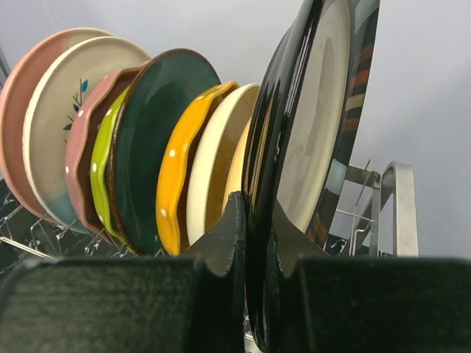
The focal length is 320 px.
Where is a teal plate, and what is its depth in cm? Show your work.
Location: (179, 75)
Endpoints: (121, 232), (186, 50)
Span in pixels = √((186 - 121)² + (232 - 50)²) = 193 px
Physical span ≈ 17.4 cm
Depth = focal length × physical span / span in pixels = 320 × 17.4 / 193 = 28.8 cm
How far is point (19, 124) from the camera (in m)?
0.260
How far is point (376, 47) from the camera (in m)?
0.483
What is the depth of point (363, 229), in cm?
42.1
